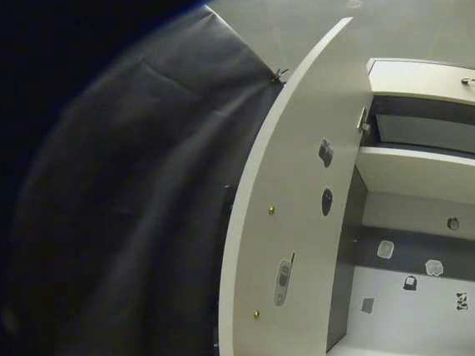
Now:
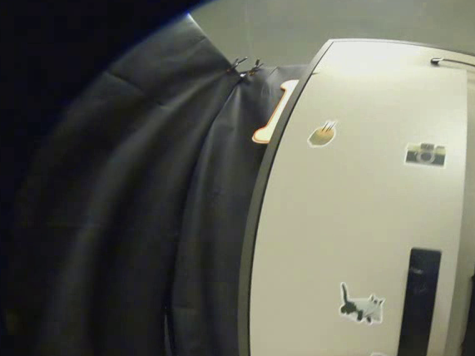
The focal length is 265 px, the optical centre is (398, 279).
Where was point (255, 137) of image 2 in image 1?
hidden
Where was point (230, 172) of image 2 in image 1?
hidden
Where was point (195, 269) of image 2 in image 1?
hidden
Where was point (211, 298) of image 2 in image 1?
hidden
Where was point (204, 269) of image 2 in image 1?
hidden
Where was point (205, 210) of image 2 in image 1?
hidden
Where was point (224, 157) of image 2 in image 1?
hidden
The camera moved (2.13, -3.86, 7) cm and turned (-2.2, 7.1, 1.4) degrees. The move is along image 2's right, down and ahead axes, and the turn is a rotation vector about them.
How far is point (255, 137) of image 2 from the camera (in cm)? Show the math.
Match in image 1: hidden, so can't triangulate
Depth by eye ≈ 57.1 cm
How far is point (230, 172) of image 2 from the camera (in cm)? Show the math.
Match in image 1: hidden, so can't triangulate
Depth by eye ≈ 60.0 cm
